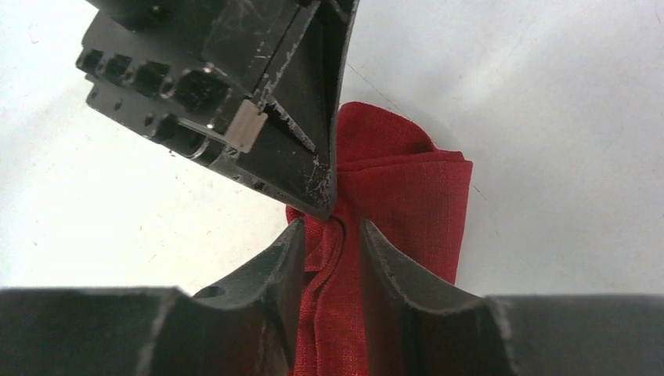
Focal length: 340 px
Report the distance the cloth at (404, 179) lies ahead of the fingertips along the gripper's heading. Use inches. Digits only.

1.3

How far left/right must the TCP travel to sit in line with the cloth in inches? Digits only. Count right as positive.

1.5

